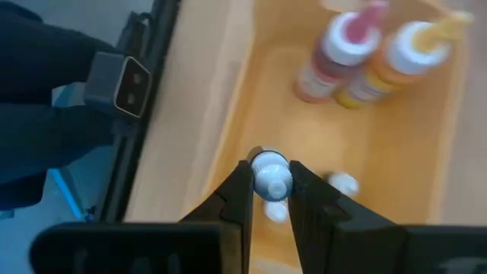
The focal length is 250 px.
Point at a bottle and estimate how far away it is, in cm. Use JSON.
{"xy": [412, 52], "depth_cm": 14.0}
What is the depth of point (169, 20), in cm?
23.9
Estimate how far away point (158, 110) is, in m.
0.23
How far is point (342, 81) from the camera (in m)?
0.18
